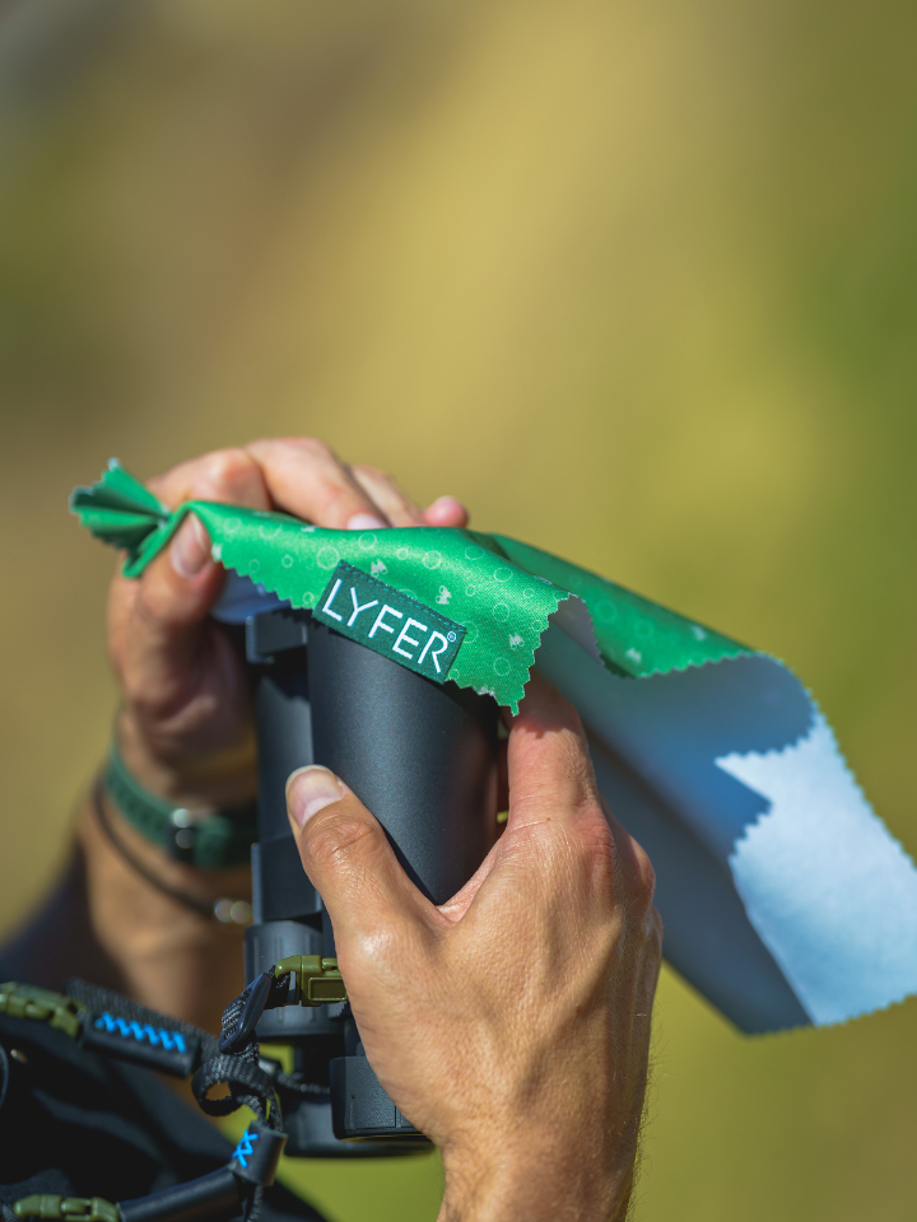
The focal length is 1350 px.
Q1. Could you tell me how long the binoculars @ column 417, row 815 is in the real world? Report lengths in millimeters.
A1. ~122 mm.

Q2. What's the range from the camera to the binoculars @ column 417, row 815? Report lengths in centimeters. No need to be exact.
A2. ~32 cm.

